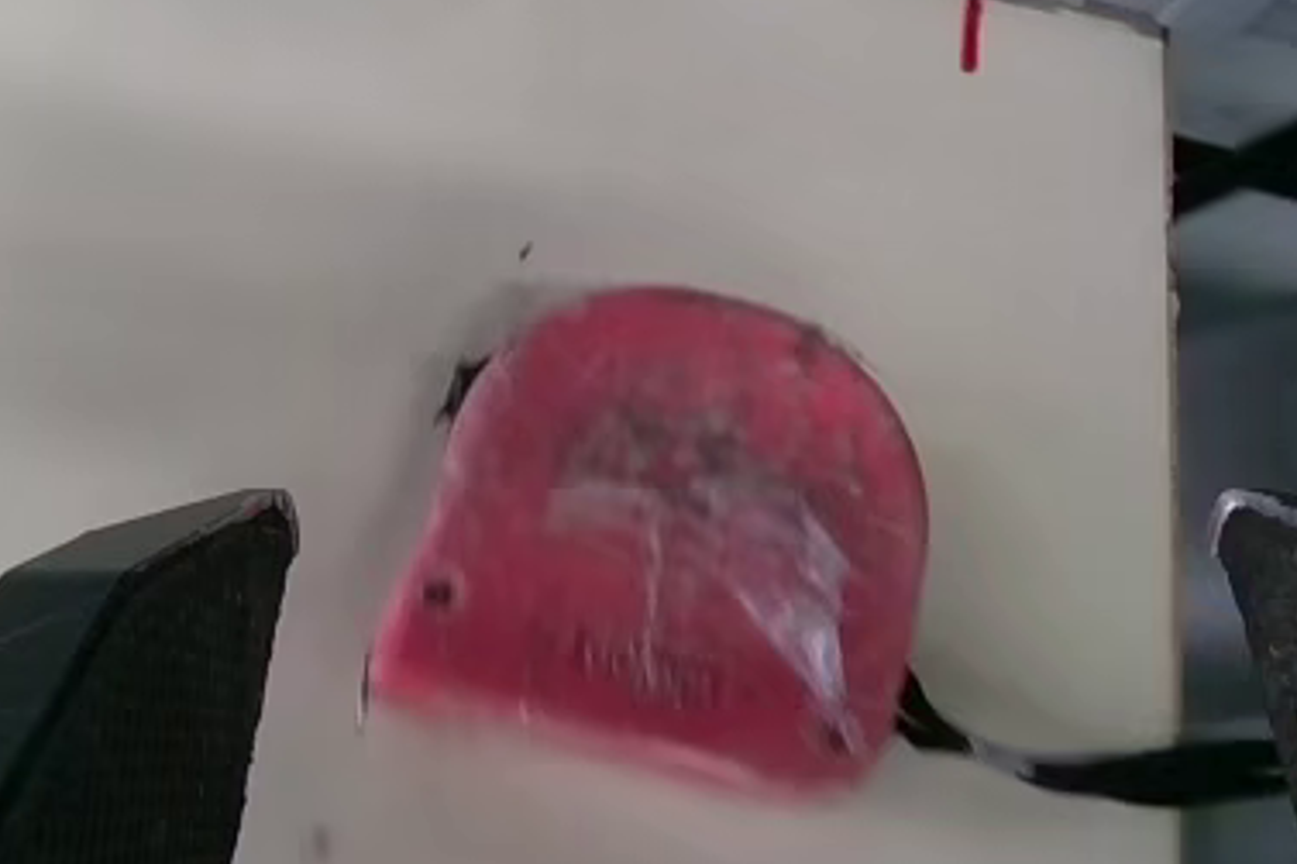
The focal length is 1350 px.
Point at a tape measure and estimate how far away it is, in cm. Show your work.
Pixel: (665, 542)
Endpoints: (810, 793), (897, 413)
Size in pixels = √((897 − 810)² + (793 − 413)²) = 390 px
Real size ≈ 4.4 cm
Depth = focal length × real size / size in pixels = 1350 × 4.4 / 390 = 15.2 cm
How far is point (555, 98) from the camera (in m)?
0.185
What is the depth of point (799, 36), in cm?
19.7
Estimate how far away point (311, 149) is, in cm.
17.6
